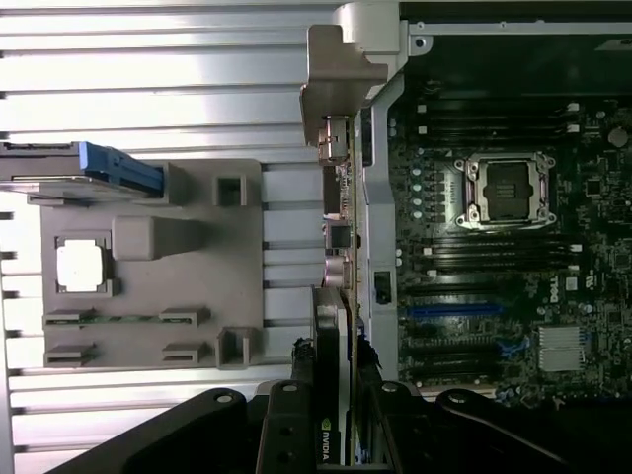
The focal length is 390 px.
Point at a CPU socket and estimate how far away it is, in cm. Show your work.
Pixel: (506, 193)
Opposite edges: (464, 192), (548, 189)
Size in pixels = √((548 - 464)² + (192 - 189)²) = 84 px
Actual size ≈ 8.5 cm
Depth = focal length · actual size / size in pixels = 390 · 8.5 / 84 = 39.5 cm
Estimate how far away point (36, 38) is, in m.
0.39
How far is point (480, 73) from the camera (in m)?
0.31
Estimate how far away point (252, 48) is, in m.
0.39
